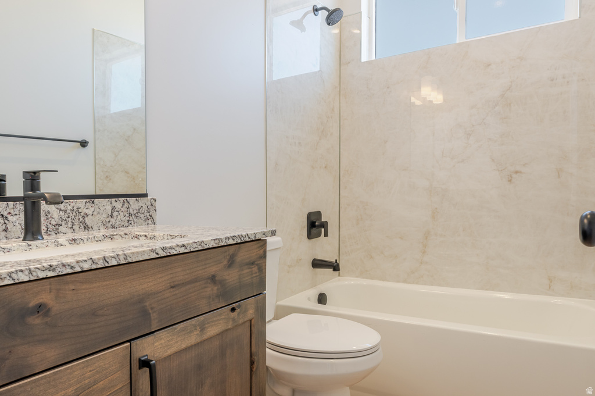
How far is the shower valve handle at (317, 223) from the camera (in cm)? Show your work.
Endpoints: (317, 210), (317, 237)
True span ~ 16.7 cm
Span in pixels = 237 - 210 = 27 px
Focal length ~ 400 px
Depth = focal length * true span / span in pixels = 400 * 16.7 / 27 = 247.4 cm
